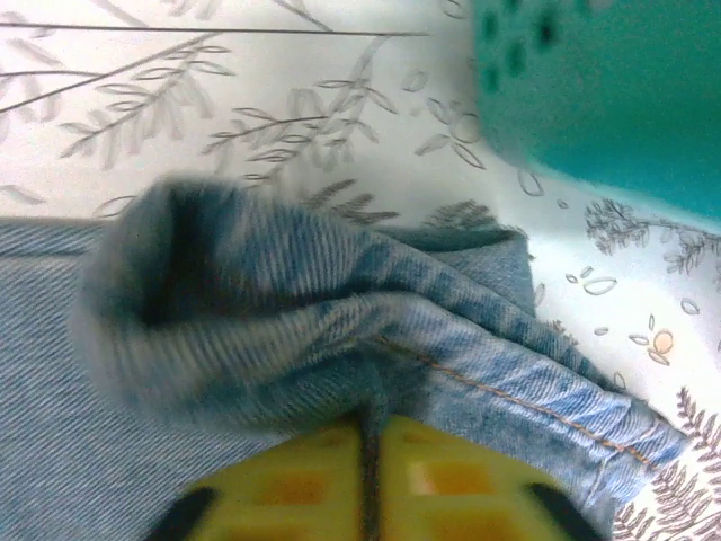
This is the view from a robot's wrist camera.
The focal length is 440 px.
What is the direct line distance between the surface at <482, 388> and the surface at <386, 373> (cm)? -> Roughly 2.7 cm.
the depth at the surface at <430, 324> (cm)? -> Roughly 10.6 cm.
the surface at <438, 319> further than 30 cm from cam
Write 1 for yes and 0 for no. -> 0
Guess how far the surface at <294, 414> is from the lens. In cm, please. -> Roughly 9.7 cm.
What's the range from the camera to the surface at <303, 136> (cm)? -> Roughly 10.4 cm.
